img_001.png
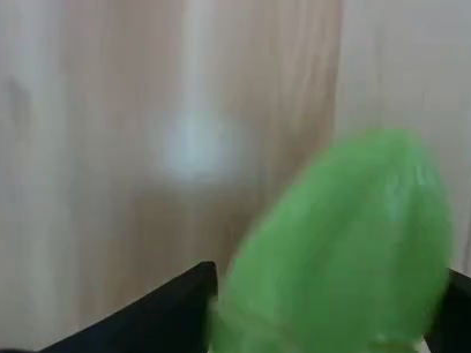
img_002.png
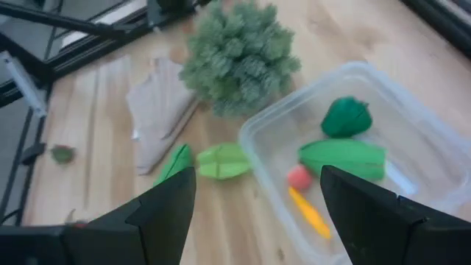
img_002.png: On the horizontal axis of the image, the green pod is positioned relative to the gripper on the right.
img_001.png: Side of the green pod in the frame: right.
